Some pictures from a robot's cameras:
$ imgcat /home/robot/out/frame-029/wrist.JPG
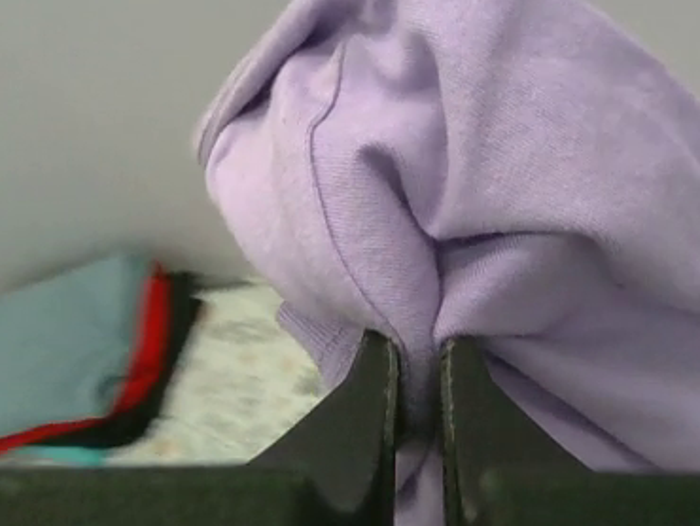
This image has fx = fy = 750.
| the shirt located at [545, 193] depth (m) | 0.12 |
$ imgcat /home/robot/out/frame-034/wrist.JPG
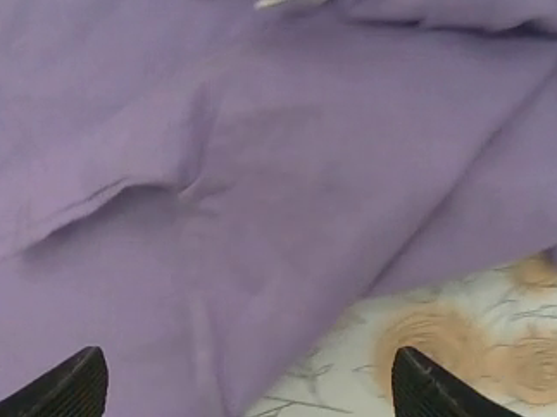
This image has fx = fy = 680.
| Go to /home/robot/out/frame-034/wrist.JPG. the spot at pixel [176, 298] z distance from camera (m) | 0.29 |
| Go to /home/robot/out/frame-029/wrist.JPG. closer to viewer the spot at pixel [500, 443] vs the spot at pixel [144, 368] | spot at pixel [500, 443] |
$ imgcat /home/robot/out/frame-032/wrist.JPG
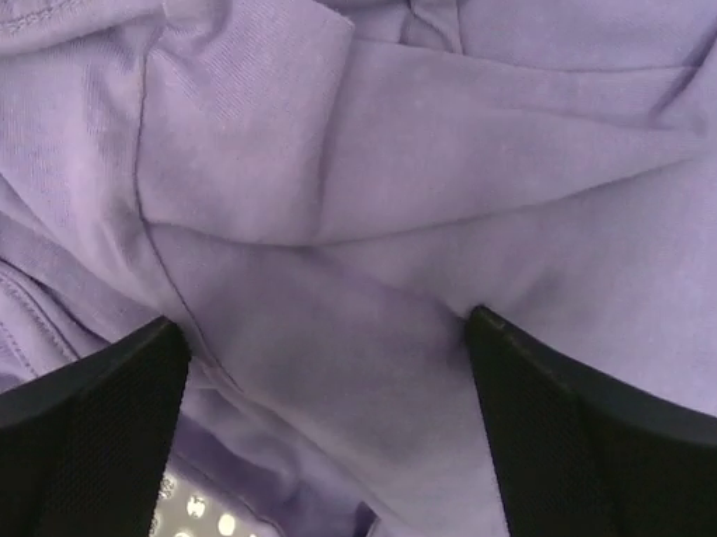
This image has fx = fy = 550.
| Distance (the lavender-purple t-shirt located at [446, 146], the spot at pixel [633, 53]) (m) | 0.06 |
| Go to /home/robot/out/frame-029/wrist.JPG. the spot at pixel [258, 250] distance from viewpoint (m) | 0.15 |
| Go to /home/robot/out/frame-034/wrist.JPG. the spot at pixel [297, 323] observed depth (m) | 0.25 |
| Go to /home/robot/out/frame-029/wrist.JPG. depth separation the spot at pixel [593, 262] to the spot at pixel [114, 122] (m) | 0.62 |
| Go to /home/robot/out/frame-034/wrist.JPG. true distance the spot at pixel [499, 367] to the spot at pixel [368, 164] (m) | 0.09 |
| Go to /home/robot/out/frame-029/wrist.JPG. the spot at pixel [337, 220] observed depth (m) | 0.13 |
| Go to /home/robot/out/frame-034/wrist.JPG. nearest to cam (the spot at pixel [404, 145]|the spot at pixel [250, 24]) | spot at pixel [404, 145] |
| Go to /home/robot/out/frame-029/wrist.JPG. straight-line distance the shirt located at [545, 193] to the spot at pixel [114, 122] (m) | 0.69 |
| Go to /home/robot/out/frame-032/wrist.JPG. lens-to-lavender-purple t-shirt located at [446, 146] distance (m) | 0.13 |
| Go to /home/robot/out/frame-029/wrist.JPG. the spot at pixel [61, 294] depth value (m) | 0.94 |
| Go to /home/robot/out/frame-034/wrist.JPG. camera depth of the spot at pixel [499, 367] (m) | 0.25 |
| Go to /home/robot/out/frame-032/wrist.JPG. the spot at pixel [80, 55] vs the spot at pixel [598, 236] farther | spot at pixel [598, 236] |
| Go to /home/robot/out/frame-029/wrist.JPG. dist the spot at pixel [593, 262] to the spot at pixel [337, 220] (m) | 0.05 |
